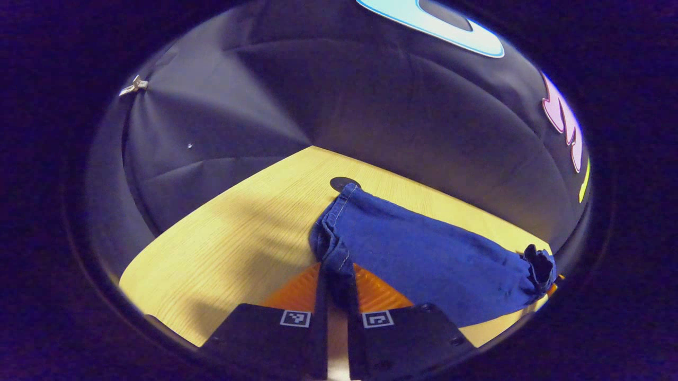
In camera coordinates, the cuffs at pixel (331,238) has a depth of 6.7 in.
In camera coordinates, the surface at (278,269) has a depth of 5.4 in.
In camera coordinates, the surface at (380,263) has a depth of 6.5 in.
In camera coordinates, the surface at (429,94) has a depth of 8.0 in.
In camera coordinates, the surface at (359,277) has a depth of 4.1 in.
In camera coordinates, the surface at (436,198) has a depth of 12.3 in.
